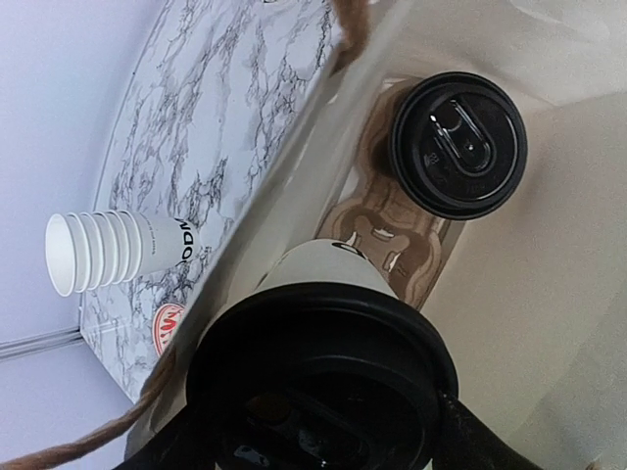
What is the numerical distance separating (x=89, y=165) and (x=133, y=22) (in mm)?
302

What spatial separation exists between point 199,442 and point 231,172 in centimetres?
37.8

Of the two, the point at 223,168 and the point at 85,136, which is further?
the point at 85,136

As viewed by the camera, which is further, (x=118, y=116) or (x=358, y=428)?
(x=118, y=116)

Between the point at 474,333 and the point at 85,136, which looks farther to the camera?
the point at 85,136

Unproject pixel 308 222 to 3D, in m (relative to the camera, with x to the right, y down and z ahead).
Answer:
(-0.012, -0.019, 0.329)

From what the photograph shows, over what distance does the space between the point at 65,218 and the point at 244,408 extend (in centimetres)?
31.0

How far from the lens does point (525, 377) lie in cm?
27.1

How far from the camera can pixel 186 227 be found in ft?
1.384

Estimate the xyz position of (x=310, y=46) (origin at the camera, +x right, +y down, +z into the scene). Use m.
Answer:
(-0.012, -0.236, 0.352)

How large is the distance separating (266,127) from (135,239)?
8.00 inches

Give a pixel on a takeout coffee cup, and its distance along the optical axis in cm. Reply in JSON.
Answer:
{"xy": [323, 294], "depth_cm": 8.4}

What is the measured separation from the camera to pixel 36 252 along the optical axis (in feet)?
1.700

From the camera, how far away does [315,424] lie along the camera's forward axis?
0.265 ft

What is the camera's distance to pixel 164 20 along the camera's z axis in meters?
0.474

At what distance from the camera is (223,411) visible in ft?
0.237

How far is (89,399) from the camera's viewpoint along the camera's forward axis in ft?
1.836

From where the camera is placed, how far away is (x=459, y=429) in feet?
0.216
